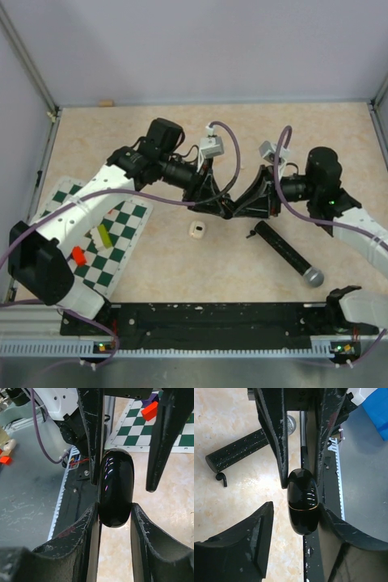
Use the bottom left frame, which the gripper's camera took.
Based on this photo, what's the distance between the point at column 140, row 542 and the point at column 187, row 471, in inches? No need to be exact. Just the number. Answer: 15
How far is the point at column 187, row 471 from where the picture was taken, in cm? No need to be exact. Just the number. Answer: 41
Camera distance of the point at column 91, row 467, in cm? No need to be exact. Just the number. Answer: 15
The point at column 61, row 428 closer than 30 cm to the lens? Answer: No.
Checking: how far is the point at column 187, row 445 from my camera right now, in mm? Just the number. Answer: 444
